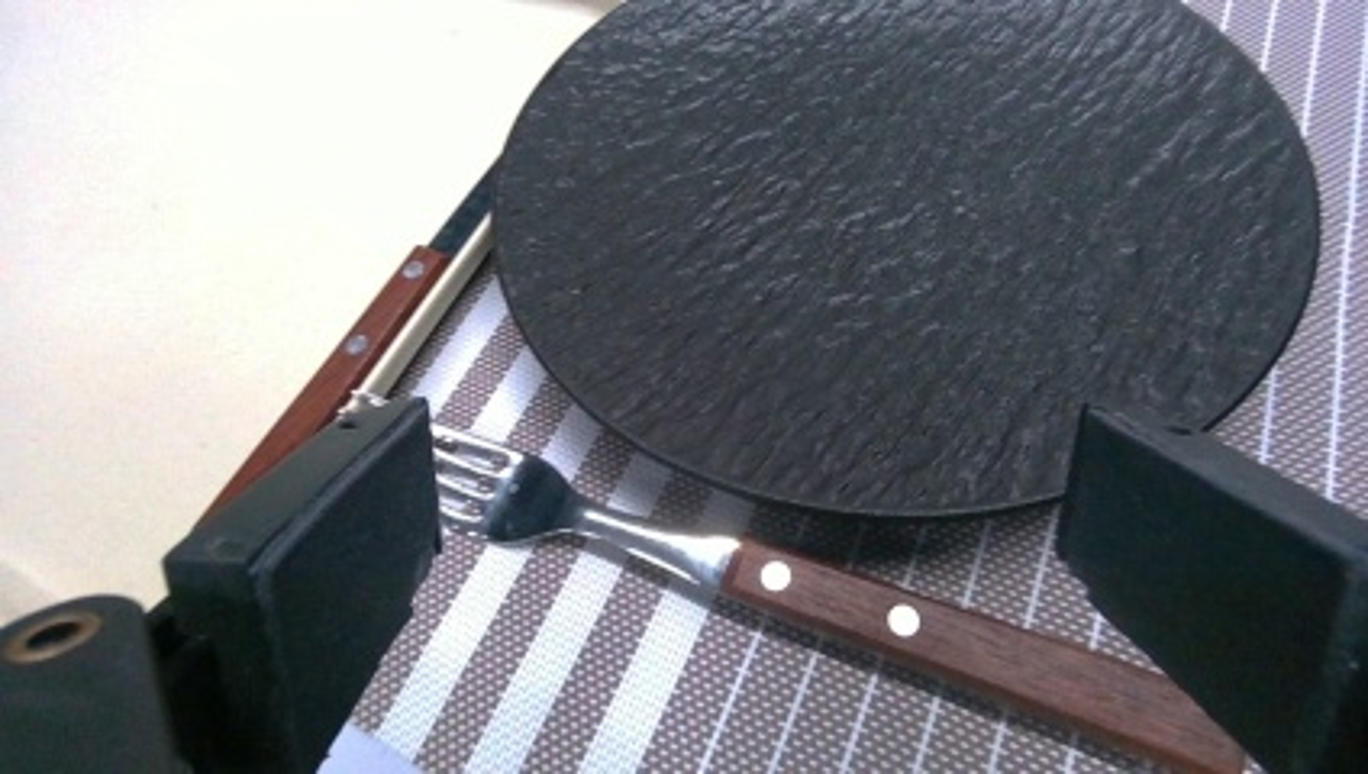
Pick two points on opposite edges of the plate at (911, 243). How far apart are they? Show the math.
Real size ≈ 19.7 cm
Edge pixels: (498, 258), (1314, 258)
Apparent size = 1314 - 498 = 816 px
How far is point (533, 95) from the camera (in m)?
0.218
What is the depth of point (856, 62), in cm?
22.4
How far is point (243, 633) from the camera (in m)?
0.060
